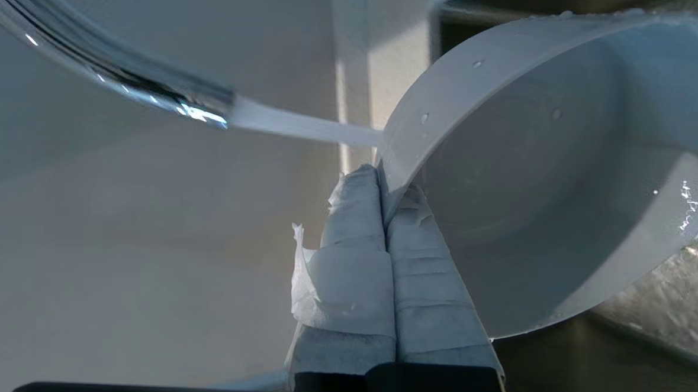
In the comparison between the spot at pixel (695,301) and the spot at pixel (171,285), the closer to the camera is the spot at pixel (695,301).
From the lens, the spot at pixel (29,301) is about 45 cm away.
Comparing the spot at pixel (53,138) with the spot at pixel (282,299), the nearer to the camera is the spot at pixel (53,138).
